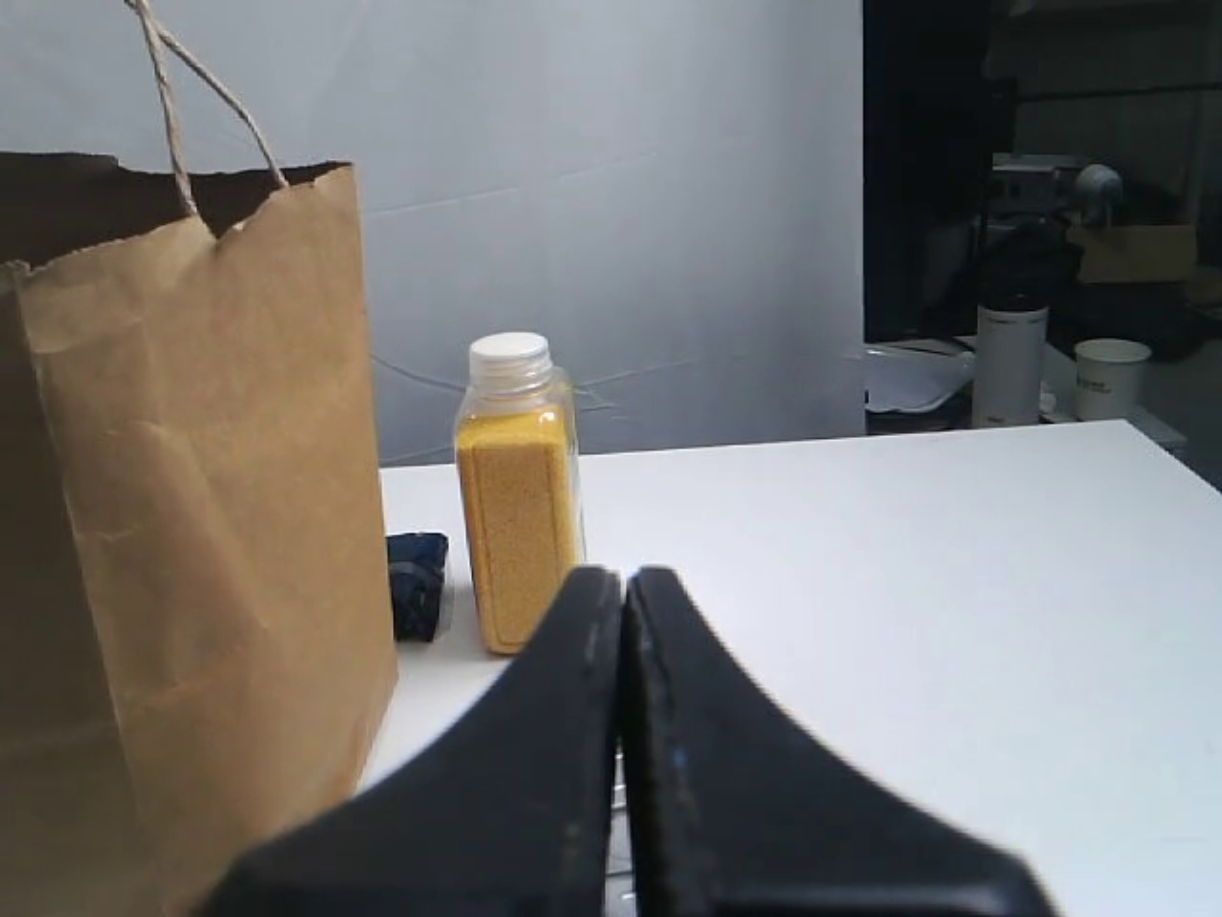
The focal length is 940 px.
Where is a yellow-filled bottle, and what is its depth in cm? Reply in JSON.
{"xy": [516, 438], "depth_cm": 46.2}
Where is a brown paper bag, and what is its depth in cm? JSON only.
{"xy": [197, 650], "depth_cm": 28.4}
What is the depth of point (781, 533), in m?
0.605
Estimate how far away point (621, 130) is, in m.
0.910
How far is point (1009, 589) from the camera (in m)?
0.531
